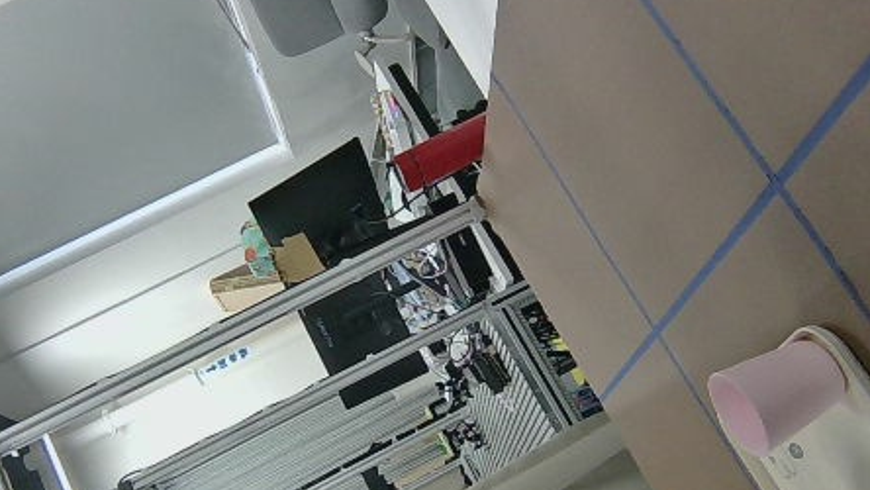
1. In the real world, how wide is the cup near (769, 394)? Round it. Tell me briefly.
The cup near (769, 394): about 6 centimetres.
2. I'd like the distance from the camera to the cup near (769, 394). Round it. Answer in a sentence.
It's 70 centimetres away.
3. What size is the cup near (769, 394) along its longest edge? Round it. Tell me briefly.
About 10 centimetres.
